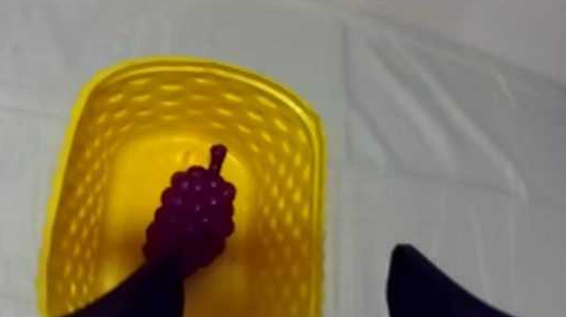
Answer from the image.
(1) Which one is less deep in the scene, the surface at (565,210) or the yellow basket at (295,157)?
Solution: The yellow basket at (295,157).
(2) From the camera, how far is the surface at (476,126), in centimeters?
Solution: 50.3 centimeters.
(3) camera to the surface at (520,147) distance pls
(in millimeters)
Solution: 518 millimeters.
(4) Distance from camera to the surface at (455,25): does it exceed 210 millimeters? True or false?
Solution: True.
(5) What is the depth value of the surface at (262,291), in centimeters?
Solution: 33.3 centimeters.
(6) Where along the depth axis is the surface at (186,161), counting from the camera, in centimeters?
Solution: 37.8 centimeters.
